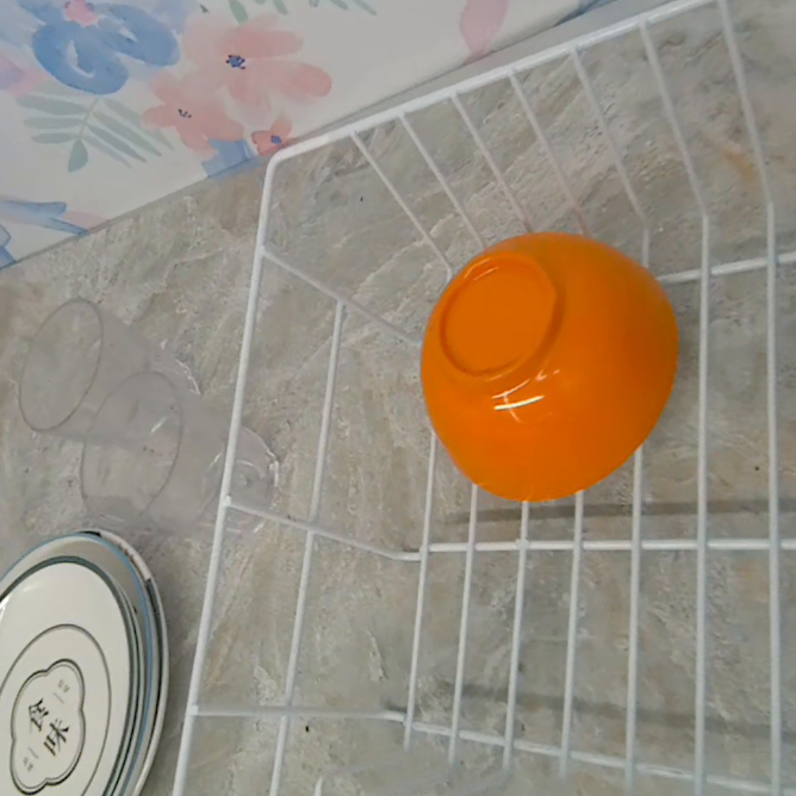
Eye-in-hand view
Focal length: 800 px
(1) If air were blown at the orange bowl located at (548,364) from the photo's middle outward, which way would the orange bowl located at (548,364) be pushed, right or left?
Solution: Right
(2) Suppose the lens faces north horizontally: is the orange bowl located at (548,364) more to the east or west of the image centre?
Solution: East
